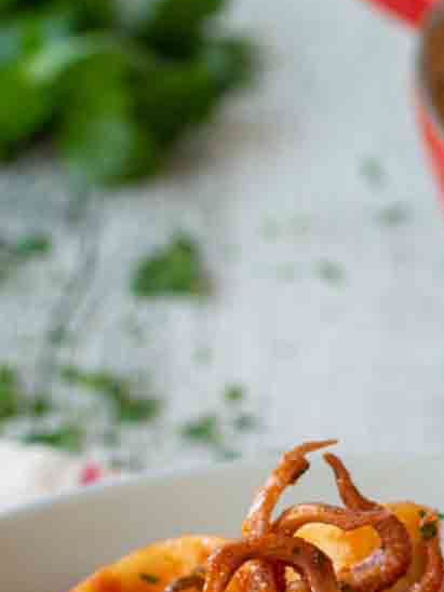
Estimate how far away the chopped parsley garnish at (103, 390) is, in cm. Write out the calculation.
Opposite edges: (66, 365), (146, 423)
Physical size: about 2.0 cm
Apparent size = sqrt((146 - 66)^2 + (423 - 365)^2) = 99 px
Focal length: about 3020 px
Depth = focal length * physical size / apparent size = 3020 * 2.0 / 99 = 61.0 cm
